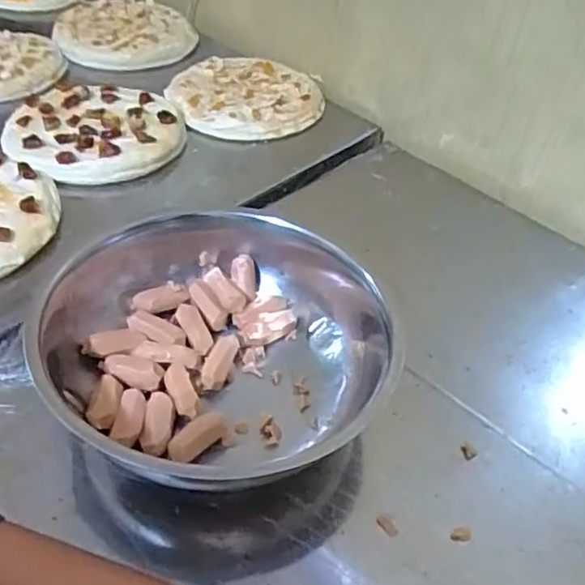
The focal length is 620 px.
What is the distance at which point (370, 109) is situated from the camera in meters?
0.841

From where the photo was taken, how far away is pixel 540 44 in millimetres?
633

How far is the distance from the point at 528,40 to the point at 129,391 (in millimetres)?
526

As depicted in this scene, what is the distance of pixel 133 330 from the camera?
50.0 cm

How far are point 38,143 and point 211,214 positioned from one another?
0.253m

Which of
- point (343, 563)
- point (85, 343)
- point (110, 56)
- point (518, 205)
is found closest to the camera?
point (343, 563)

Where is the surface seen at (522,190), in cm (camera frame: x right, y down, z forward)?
(26.8, -12.0, 72.0)

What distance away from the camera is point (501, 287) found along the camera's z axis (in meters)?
0.690

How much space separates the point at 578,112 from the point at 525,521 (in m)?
0.413

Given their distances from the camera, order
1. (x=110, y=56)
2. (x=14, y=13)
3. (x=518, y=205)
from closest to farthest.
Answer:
(x=518, y=205) < (x=110, y=56) < (x=14, y=13)

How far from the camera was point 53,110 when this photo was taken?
708 mm

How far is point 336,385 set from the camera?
0.493 meters

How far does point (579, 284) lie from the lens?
675 millimetres

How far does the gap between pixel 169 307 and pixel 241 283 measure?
6.5 cm

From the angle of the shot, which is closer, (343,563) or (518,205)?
(343,563)

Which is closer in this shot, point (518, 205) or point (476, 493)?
point (476, 493)

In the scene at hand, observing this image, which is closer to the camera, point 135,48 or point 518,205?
point 518,205

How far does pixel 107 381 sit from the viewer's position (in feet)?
1.532

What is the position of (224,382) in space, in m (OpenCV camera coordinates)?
(-0.054, 0.072, 0.492)

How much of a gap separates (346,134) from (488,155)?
0.580 ft

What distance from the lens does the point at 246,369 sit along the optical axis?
0.507m

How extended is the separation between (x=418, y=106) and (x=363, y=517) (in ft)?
1.869

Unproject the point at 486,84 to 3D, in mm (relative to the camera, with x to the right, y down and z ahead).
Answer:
(218, -233, 692)
